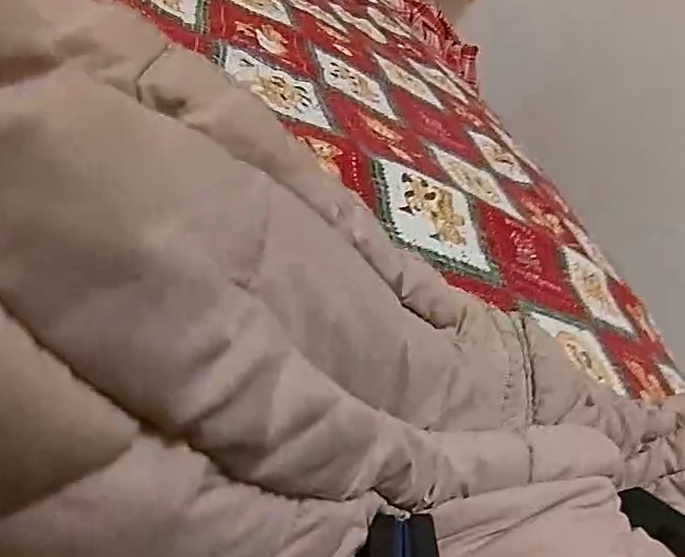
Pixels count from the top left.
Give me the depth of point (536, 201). I'd say 0.55 meters.
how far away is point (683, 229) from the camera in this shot I'd estimate 1.25 meters.
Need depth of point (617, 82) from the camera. Approximately 1.50 meters.
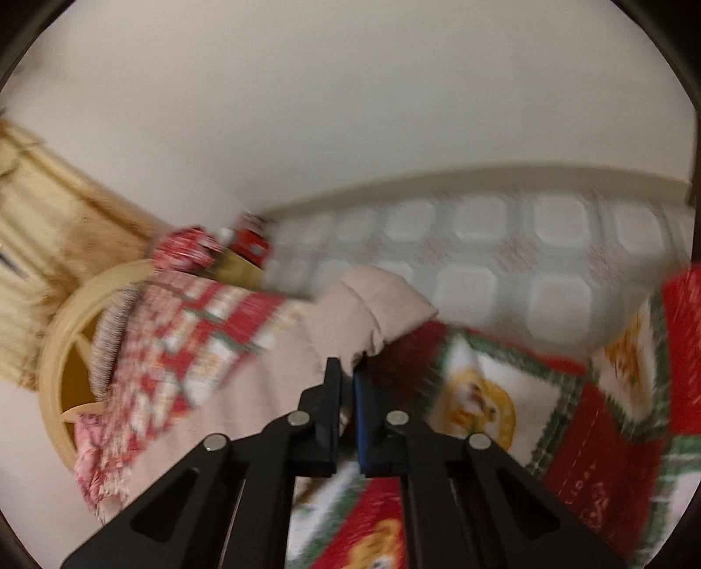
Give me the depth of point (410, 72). I'd say 0.47 meters.
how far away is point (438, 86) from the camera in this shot I'd estimate 0.48 meters.
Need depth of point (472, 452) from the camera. Approximately 0.06 meters.
